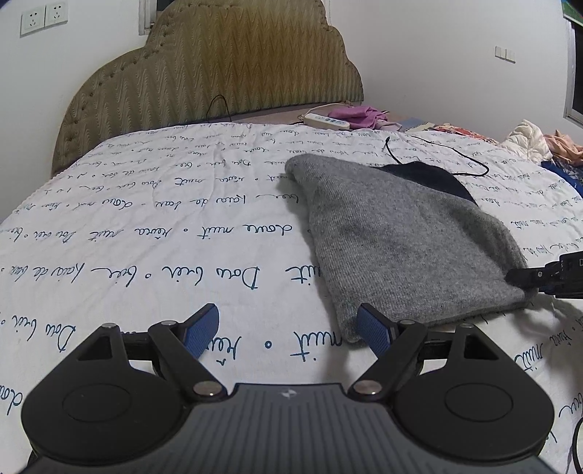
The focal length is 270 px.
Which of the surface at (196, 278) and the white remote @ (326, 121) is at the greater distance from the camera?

The white remote @ (326, 121).

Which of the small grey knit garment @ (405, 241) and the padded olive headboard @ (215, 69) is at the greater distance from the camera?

The padded olive headboard.

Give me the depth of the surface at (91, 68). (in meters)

0.561 meters.

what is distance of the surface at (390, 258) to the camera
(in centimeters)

19.8 centimeters.

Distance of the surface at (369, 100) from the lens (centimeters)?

198.5 centimeters.

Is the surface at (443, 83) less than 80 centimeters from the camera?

No.

